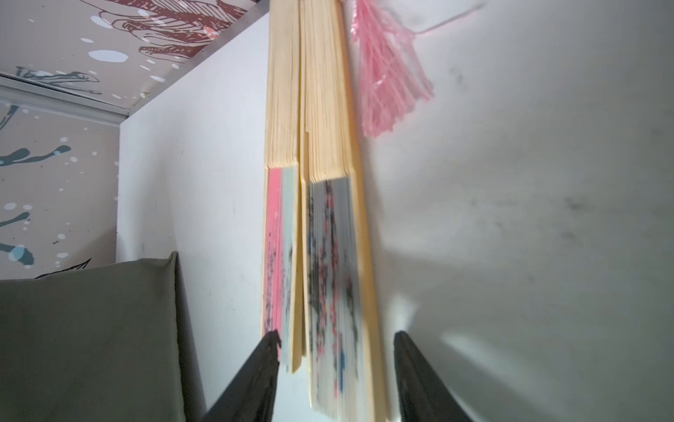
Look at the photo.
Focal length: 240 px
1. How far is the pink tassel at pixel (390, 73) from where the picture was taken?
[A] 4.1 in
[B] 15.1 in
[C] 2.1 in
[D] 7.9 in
A
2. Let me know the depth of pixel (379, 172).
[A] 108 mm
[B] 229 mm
A
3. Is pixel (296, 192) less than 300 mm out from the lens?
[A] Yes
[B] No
A
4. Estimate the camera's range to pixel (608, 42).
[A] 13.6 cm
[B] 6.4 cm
B
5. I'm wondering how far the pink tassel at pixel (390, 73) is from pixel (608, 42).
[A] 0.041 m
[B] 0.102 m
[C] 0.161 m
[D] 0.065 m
D
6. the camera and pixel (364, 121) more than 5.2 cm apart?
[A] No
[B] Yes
B
